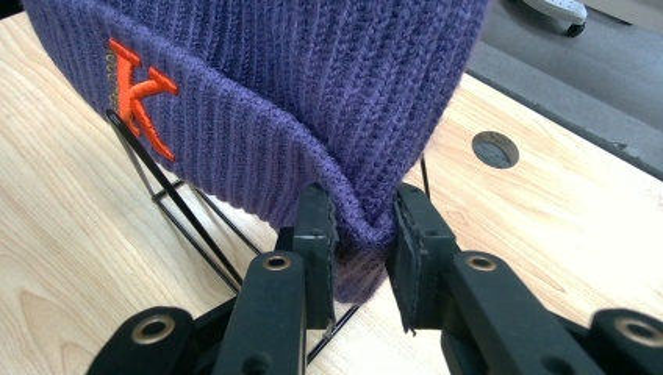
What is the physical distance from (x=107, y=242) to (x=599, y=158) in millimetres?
477

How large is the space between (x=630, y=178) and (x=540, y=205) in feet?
0.366

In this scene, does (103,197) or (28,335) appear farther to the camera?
(103,197)

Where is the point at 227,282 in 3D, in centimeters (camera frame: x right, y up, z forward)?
(-8.0, -7.4, 26.3)

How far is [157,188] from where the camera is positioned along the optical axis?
0.304 metres

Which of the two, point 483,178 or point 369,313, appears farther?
point 483,178

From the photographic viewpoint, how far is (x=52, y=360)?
9.13 inches

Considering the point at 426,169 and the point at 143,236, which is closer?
the point at 143,236

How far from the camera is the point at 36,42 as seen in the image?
40.2cm

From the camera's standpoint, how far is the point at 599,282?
28.0 cm

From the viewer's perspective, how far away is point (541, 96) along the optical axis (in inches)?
49.96

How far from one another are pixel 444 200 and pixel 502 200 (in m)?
0.056

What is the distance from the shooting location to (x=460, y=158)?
341 millimetres

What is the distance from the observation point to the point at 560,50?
4.655 ft

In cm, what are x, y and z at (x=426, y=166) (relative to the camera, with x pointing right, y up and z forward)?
(9.3, 2.0, 33.4)

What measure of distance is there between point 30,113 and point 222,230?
249 millimetres

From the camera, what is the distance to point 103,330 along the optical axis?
24.3cm
